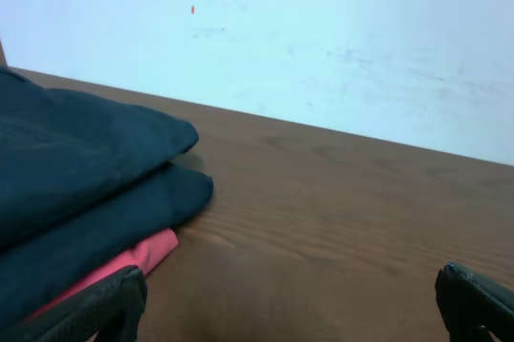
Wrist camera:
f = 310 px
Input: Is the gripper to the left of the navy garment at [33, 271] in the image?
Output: No
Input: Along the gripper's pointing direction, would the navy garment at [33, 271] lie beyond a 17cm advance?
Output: No
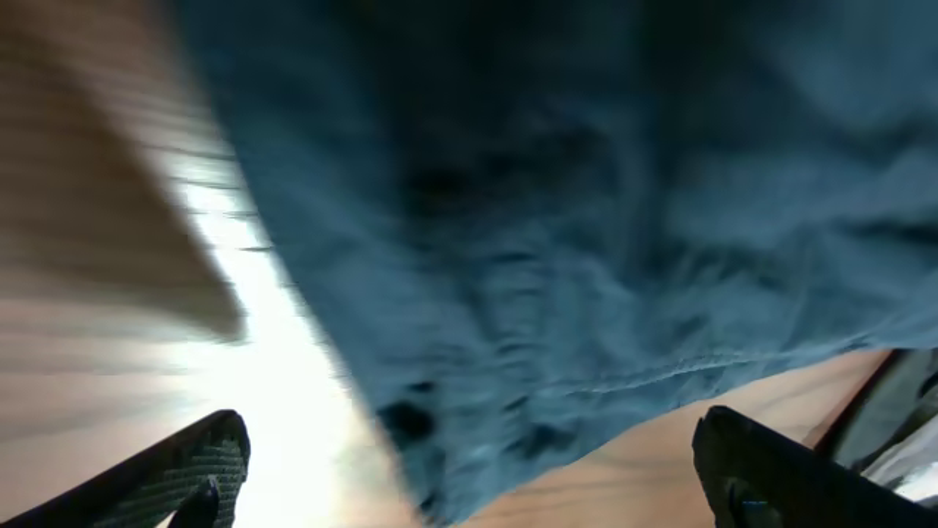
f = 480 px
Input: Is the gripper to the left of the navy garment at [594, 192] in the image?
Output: Yes
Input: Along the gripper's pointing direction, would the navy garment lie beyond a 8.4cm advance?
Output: No
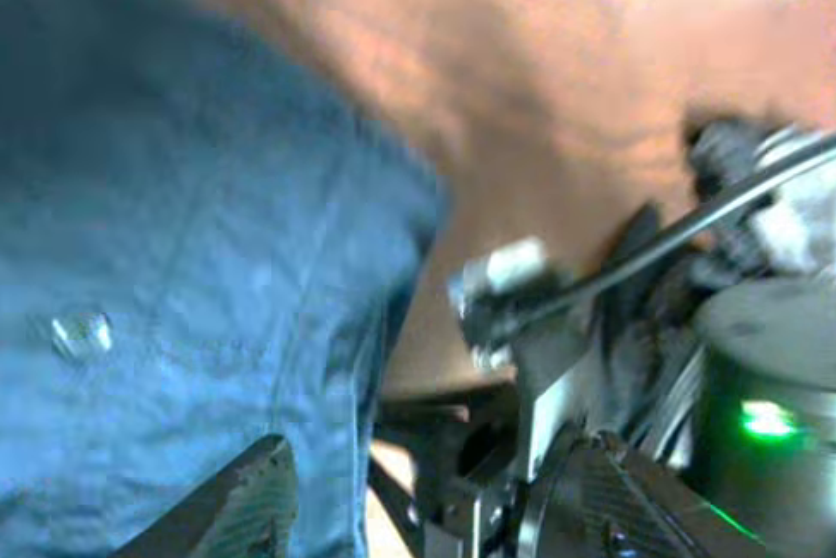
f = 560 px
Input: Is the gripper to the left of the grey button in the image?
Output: No
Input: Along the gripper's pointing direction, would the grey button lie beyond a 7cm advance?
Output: Yes
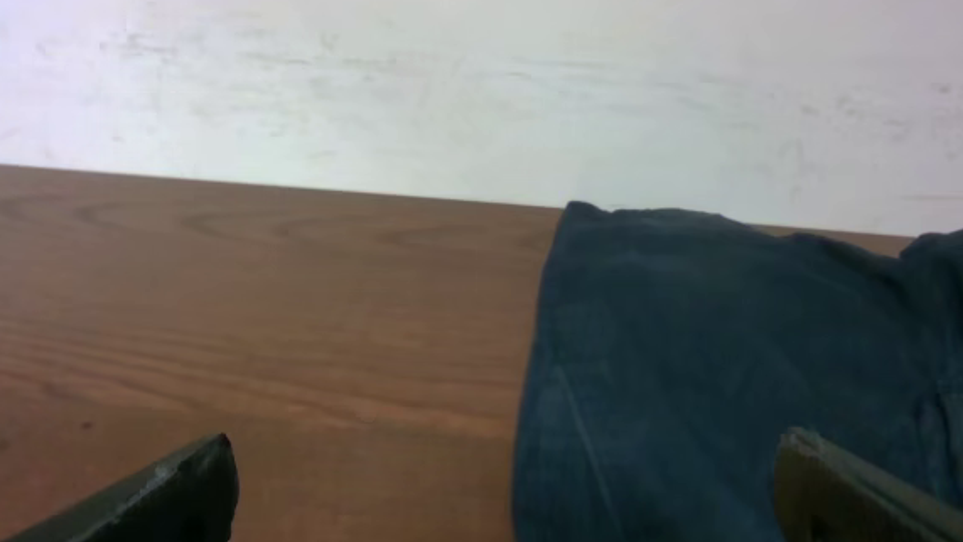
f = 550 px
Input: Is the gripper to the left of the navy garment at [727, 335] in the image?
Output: Yes
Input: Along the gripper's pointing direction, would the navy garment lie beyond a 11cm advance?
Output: Yes
